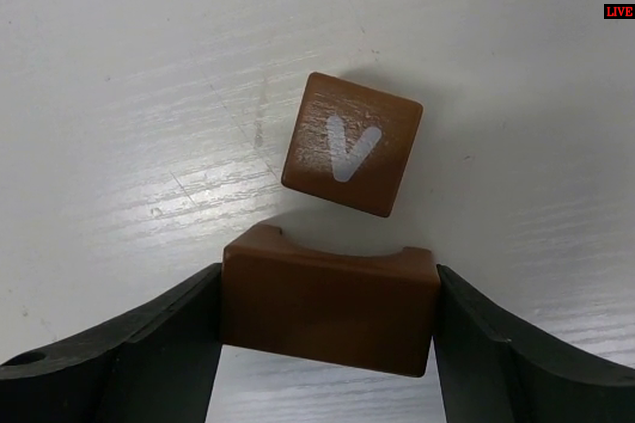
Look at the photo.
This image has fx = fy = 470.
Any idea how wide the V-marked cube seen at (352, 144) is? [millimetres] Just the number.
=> 30
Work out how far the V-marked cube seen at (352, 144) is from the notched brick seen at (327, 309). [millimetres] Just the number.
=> 45
